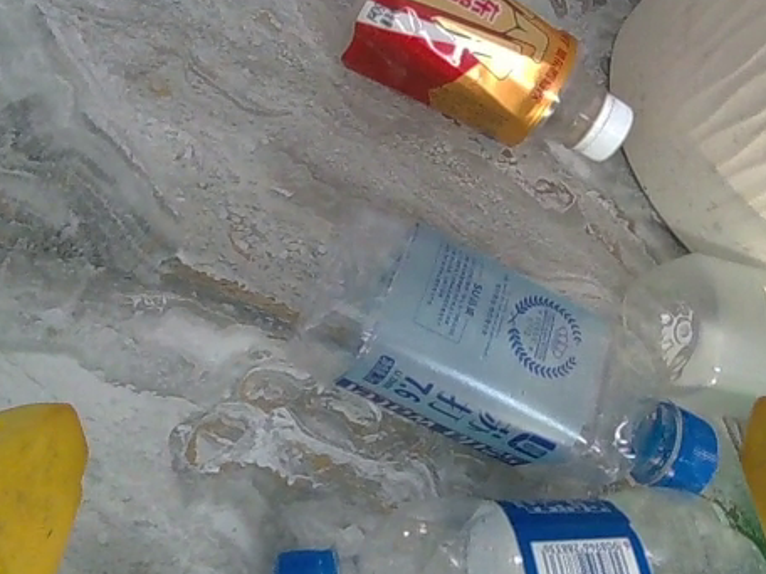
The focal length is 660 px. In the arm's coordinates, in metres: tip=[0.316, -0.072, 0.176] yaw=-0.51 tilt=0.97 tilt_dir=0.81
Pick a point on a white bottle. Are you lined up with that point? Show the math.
White bottle: at (750, 333)
Where the gripper would land, going straight down: (250, 492)
Offset right in the picture ~ 0.175 m
Offset up in the picture ~ 0.056 m
Picture right, in the arm's axes = (cos(yaw), sin(yaw)) = (cos(-0.51), sin(-0.51)) = (0.873, -0.488)
Picture up, in the arm's axes = (-sin(yaw), cos(yaw)) = (0.488, 0.873)
Move = offset right * picture right + offset up * picture up = 0.175 * (0.873, -0.488) + 0.056 * (0.488, 0.873) = (0.180, -0.037) m
New position = tip + move = (0.316, -0.072) + (0.180, -0.037) = (0.496, -0.109) m
Length of the move = sqrt(0.180**2 + (-0.037)**2) = 0.184 m
Lined up (within 0.02 m)? 0.184 >= 0.02, so no
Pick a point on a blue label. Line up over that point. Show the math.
Blue label: at (582, 546)
Where the gripper would land, going straight down: (250, 492)
Offset right in the picture ~ 0.095 m
Offset up in the picture ~ -0.016 m
Picture right, in the arm's axes = (cos(yaw), sin(yaw)) = (cos(-0.51), sin(-0.51)) = (0.873, -0.488)
Picture up, in the arm's axes = (-sin(yaw), cos(yaw)) = (0.488, 0.873)
Move = offset right * picture right + offset up * picture up = 0.095 * (0.873, -0.488) + (-0.016) * (0.488, 0.873) = (0.075, -0.060) m
New position = tip + move = (0.316, -0.072) + (0.075, -0.060) = (0.391, -0.132) m
Length of the move = sqrt(0.075**2 + (-0.060)**2) = 0.096 m
Lined up before moving (within 0.02 m)? 0.096 >= 0.02, so no
